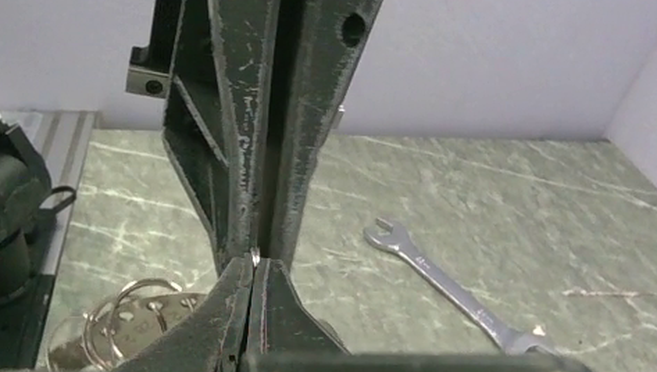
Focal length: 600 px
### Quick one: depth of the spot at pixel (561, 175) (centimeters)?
Estimated at 78.4 centimeters.

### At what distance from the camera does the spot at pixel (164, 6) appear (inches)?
7.7 inches from the camera.

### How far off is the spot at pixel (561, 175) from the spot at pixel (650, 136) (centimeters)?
About 14.4 centimeters, straight-line.

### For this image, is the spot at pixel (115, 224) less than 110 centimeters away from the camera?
Yes

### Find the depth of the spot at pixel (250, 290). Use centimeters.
It's 11.7 centimeters away.

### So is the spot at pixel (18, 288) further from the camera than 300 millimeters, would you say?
Yes

